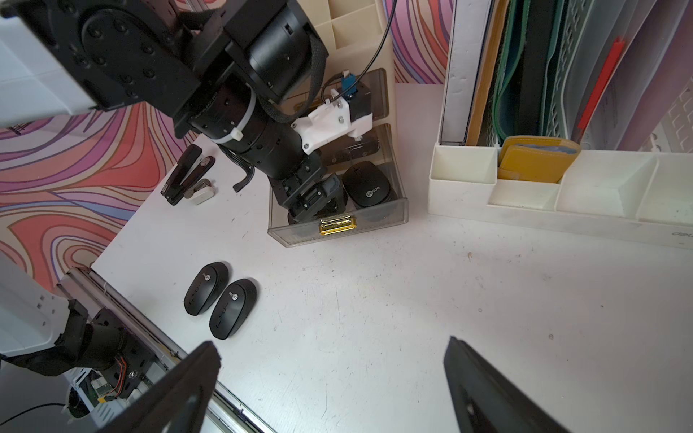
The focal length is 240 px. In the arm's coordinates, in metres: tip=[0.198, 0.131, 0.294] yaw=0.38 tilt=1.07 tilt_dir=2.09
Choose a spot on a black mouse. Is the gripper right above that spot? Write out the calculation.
Black mouse: pixel (239, 296)
Where the gripper would land: (387, 379)
Offset right in the image ≈ -0.239 m
Offset up in the image ≈ 0.113 m
Image right, in the arm's axes = (cos(yaw), sin(yaw)) = (cos(0.38), sin(0.38)) = (0.929, 0.371)
Image up, in the arm's axes = (-sin(yaw), cos(yaw)) = (-0.371, 0.929)
Move = offset right × image right + offset up × image up = -0.239 × (0.929, 0.371) + 0.113 × (-0.371, 0.929) = (-0.264, 0.016) m
Goal = tip + move = (0.198, 0.131) + (-0.264, 0.016) = (-0.066, 0.147) m
Distance to move = √((-0.264)² + 0.016²) = 0.264 m
Lined up (within 0.02 m)? 0.264 ≥ 0.02, so no
